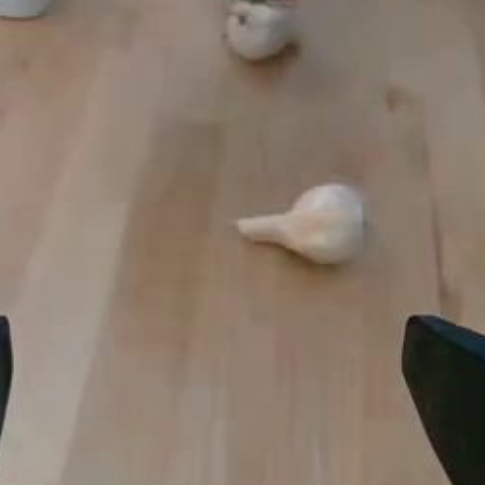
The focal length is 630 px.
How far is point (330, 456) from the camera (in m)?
0.308
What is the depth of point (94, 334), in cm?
32.9
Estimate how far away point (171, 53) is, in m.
0.455
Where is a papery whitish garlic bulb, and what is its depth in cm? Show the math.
Position in the image: (258, 30)
Opposite edges: (226, 30), (293, 30)
Span in pixels = 293 - 226 = 67 px
Actual span ≈ 5.0 cm
Depth = focal length · actual span / span in pixels = 630 · 5.0 / 67 = 47.0 cm
